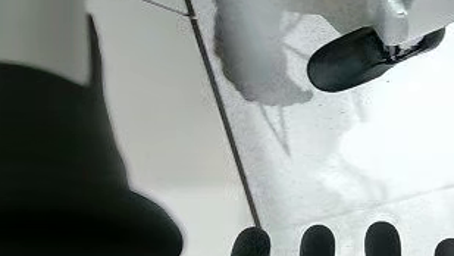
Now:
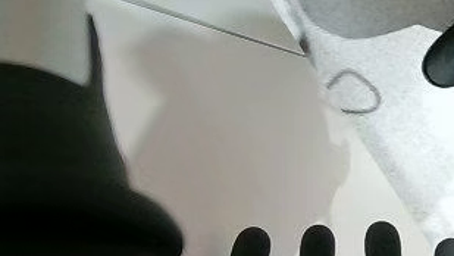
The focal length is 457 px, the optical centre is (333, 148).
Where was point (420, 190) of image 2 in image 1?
[273, 178]
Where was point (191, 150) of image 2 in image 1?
out of view
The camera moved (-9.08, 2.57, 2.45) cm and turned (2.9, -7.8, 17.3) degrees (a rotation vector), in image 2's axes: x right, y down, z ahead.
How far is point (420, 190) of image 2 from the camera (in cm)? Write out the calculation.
Same point in image 1: (273, 178)
Lens distortion: small
Without the rotation = (273, 178) rotated by (-2.9, 7.8, -17.3) degrees = (350, 208)
Parallax in x = 350 - 420 = -70 px
Pixels from centre = 350 - 333 = 17 px
Depth = (focal length * move right - pixels from centre * move ahead) / parallax = (457 * (-9.08) - 17 * 2.45) / (-70) = (-4149.56 - 41.65) / (-70) = -4191.21 / (-70) = 59.9 cm
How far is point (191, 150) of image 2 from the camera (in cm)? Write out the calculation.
Same point in image 1: out of view, so can't triangulate
Depth ~ 17.2 cm
